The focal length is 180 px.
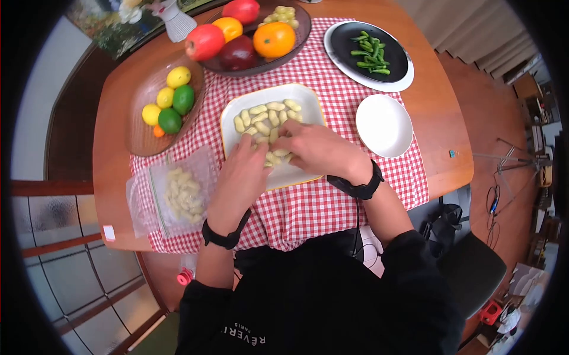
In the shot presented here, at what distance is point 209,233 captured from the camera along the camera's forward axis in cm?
24.5

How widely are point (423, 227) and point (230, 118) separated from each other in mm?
863

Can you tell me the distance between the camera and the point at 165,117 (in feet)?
1.08

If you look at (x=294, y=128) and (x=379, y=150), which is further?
(x=379, y=150)

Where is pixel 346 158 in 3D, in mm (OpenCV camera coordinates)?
(80, -27, 253)

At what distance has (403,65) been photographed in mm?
336

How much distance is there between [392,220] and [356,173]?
5.22 inches

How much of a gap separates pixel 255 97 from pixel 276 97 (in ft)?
0.14

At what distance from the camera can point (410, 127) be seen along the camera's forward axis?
336mm

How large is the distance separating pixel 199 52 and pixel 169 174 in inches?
10.45

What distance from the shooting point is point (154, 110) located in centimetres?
32.6

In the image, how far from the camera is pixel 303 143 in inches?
10.26

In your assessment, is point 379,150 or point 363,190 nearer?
point 363,190

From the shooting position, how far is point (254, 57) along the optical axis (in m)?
0.27

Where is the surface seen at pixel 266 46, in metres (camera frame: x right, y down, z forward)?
(-0.040, -0.215, 0.242)

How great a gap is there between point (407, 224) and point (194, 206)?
440 mm

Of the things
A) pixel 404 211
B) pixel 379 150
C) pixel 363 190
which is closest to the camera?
pixel 363 190

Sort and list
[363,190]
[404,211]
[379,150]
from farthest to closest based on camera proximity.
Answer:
[379,150] > [404,211] > [363,190]

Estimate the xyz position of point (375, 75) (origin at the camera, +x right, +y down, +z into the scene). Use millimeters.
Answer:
(204, -245, 352)

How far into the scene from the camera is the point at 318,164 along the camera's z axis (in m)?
0.26

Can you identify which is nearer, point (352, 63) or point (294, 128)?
point (294, 128)

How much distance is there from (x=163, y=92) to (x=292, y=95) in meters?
0.31

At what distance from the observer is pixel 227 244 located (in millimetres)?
258
